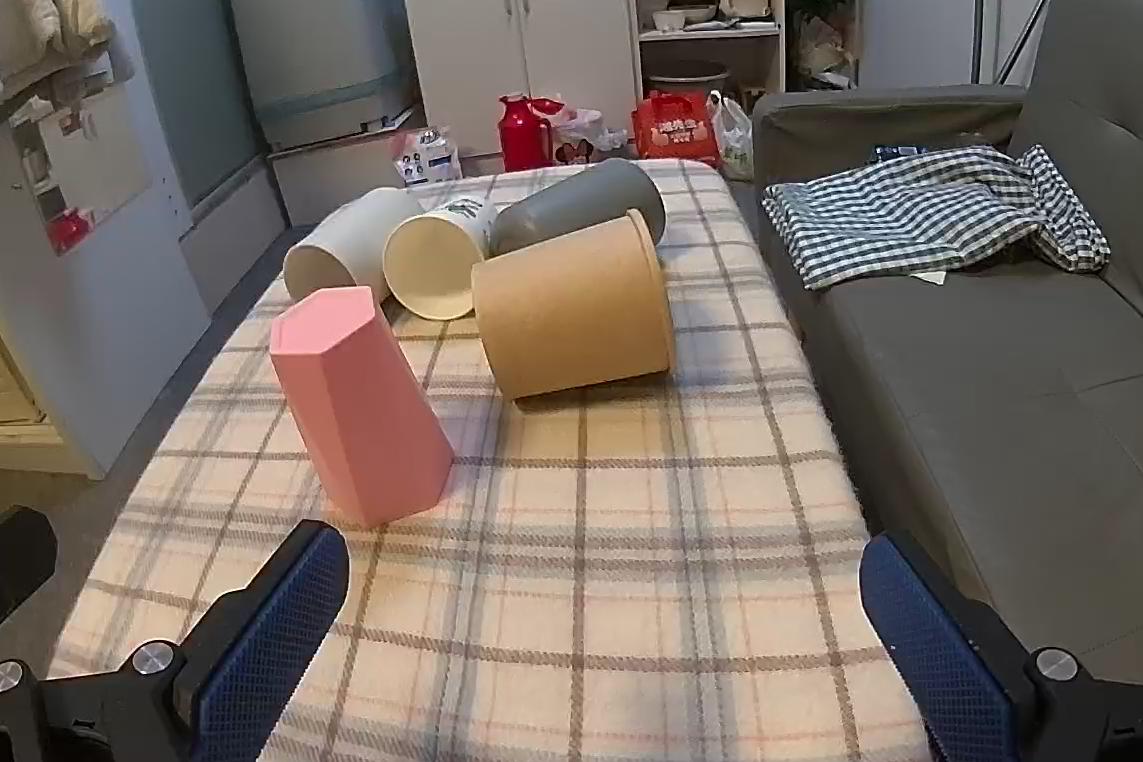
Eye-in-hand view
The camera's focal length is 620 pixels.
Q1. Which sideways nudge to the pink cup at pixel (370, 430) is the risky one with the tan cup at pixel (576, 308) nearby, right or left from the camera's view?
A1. Right

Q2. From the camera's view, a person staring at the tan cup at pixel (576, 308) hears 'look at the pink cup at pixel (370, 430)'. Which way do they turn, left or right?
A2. Left

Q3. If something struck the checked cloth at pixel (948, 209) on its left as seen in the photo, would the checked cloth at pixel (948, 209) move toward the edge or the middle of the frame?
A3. The edge

